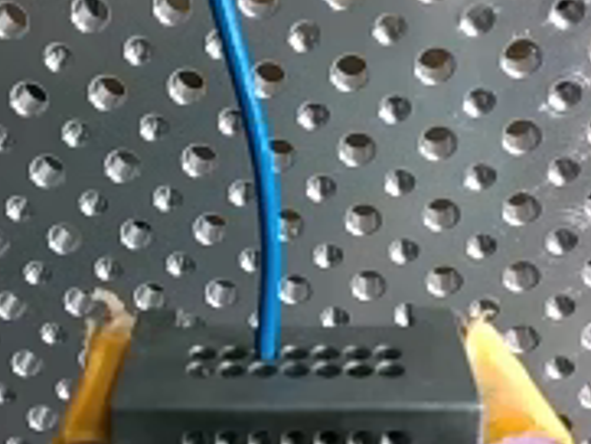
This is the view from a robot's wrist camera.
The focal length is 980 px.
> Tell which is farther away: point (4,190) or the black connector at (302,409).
point (4,190)
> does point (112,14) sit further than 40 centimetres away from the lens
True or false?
false
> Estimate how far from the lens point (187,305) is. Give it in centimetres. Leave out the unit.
27.1
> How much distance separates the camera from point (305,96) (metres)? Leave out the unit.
0.239
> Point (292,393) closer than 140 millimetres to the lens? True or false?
true
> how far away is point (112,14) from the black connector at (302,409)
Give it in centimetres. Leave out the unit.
15.1
